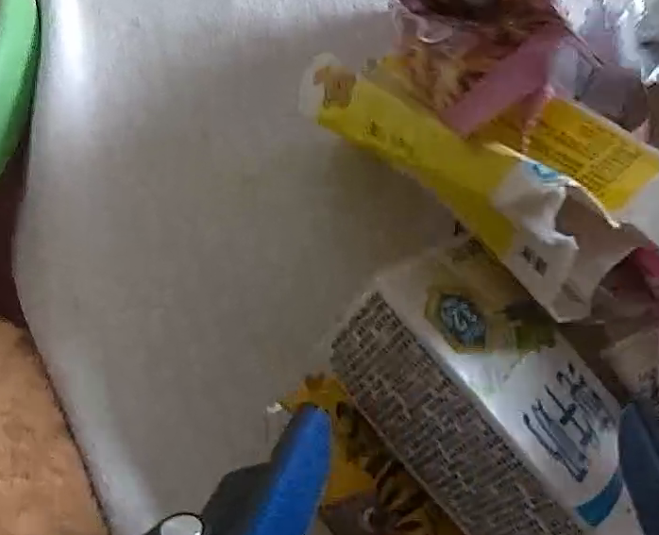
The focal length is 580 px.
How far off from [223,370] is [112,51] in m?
0.150

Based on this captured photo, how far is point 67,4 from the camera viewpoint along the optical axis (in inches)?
9.22

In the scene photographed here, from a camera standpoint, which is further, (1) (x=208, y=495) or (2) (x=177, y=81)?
(2) (x=177, y=81)

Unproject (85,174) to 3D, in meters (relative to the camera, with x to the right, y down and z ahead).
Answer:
(-0.097, -0.035, 0.211)

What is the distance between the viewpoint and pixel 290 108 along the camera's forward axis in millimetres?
231

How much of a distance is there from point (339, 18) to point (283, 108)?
0.190 ft

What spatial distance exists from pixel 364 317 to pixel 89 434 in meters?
0.105

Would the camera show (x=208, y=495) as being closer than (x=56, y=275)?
Yes

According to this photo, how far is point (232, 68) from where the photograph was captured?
237 millimetres

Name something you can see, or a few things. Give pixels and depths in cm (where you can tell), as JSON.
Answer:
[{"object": "milk carton", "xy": [483, 420], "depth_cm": 13.3}, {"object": "green bin", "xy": [11, 52]}, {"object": "white cloth-covered table", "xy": [181, 127], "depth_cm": 22.5}]

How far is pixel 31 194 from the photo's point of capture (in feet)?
0.673

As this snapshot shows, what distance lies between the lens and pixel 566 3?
0.268 meters

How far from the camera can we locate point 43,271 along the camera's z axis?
0.649 feet

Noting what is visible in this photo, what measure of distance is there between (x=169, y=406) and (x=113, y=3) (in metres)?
0.188

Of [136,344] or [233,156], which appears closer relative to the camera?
[136,344]

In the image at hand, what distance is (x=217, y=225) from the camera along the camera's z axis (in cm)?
21.0

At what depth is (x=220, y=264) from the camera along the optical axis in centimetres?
20.4

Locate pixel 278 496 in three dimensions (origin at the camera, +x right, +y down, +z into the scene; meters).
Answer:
(-0.010, 0.038, 0.093)
